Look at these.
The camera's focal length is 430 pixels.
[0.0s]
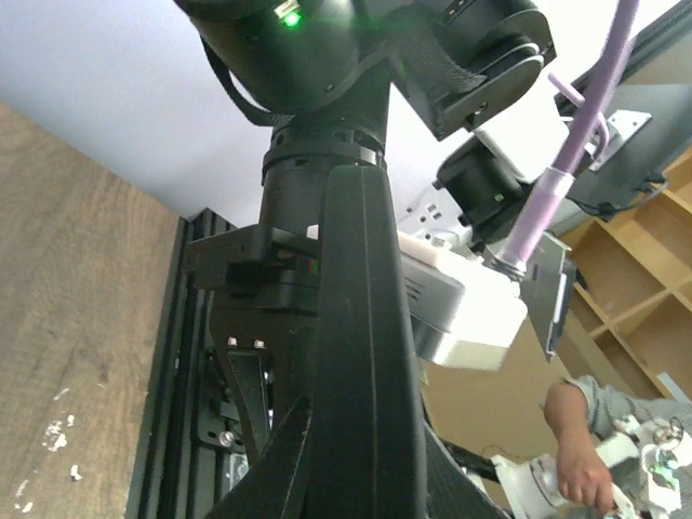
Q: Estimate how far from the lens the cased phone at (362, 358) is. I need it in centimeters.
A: 6 centimeters.
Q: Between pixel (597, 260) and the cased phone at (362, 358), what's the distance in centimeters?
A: 425 centimeters.
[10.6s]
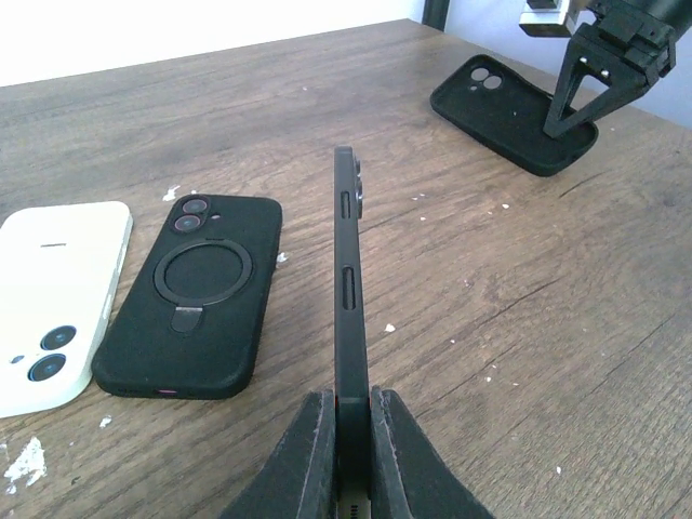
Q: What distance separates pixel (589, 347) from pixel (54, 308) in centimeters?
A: 29 centimeters.
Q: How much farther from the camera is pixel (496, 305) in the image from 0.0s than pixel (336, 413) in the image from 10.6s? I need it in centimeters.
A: 3 centimeters.
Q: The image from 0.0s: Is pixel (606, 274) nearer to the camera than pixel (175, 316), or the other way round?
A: Pixel (175, 316).
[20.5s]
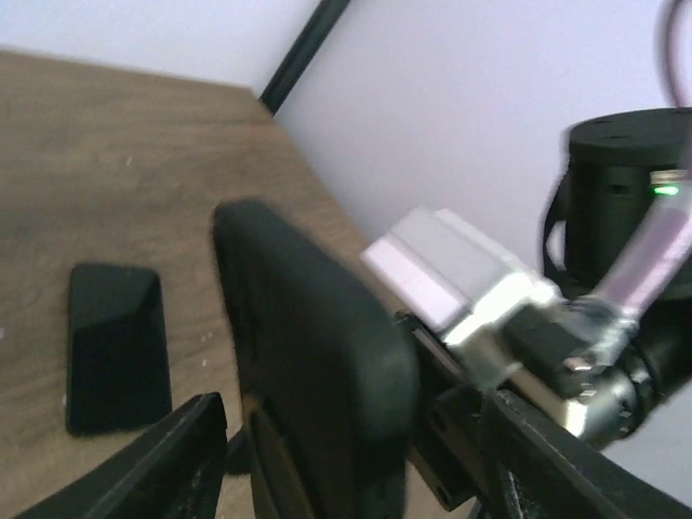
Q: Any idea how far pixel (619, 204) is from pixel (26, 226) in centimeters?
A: 42 centimeters.
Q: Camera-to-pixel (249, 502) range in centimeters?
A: 33 centimeters.
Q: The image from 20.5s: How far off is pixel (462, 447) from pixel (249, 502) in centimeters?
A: 26 centimeters.
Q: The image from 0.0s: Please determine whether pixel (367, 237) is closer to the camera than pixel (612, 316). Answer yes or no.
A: Yes.
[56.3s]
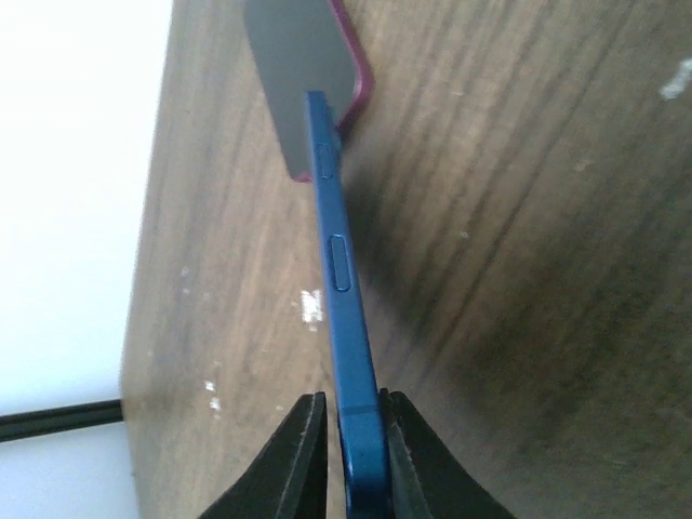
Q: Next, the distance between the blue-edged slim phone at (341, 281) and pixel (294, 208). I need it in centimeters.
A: 14 centimeters.
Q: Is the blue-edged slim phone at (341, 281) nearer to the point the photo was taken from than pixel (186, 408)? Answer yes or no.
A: Yes.
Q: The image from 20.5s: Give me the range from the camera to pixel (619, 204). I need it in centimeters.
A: 15 centimeters.
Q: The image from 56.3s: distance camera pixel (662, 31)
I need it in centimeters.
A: 9 centimeters.
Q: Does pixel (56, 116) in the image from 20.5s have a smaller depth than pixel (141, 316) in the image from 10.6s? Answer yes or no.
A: No.
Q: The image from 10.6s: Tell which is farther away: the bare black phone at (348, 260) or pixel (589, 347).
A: Pixel (589, 347).
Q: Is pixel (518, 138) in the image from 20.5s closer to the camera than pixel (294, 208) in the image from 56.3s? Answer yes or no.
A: No.
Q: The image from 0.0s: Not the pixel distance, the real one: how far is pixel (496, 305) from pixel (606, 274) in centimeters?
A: 405 centimeters.
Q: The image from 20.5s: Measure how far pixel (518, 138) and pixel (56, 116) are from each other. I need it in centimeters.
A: 56 centimeters.
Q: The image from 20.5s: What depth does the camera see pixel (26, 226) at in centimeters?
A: 35 centimeters.
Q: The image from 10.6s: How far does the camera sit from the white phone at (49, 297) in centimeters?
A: 23 centimeters.
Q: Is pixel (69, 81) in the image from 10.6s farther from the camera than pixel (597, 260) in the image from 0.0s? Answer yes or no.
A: No.
